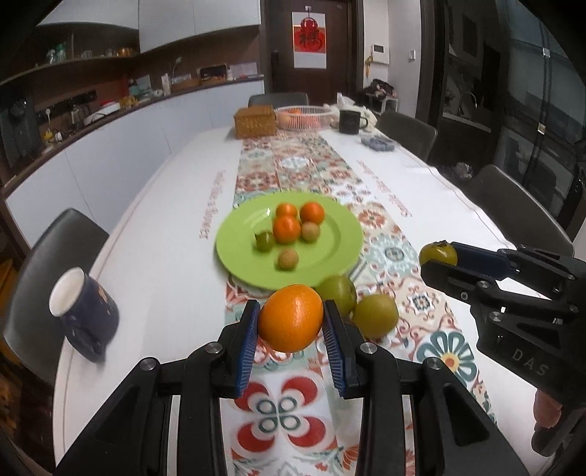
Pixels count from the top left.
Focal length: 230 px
What distance is point (115, 330) from the camera at? (Unit: meters) Digits only.
0.230
What distance is point (426, 257) from the camera at? (Unit: meters) Digits only.
0.135
What distance is point (219, 178) from the camera at? (Unit: meters) Digits only.
0.535
